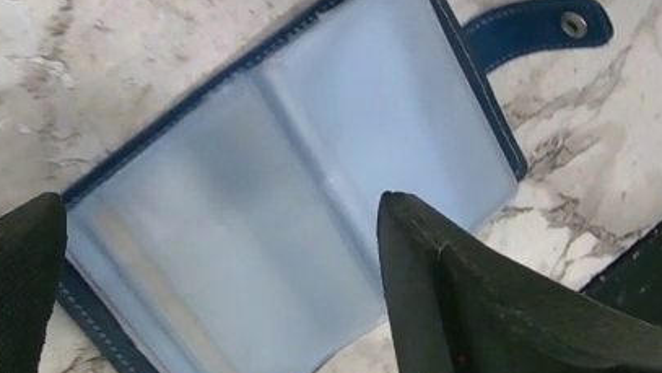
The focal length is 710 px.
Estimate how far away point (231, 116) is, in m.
0.216
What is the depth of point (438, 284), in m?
0.106
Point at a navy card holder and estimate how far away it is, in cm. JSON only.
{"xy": [222, 285], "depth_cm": 21.8}
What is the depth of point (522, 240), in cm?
28.0
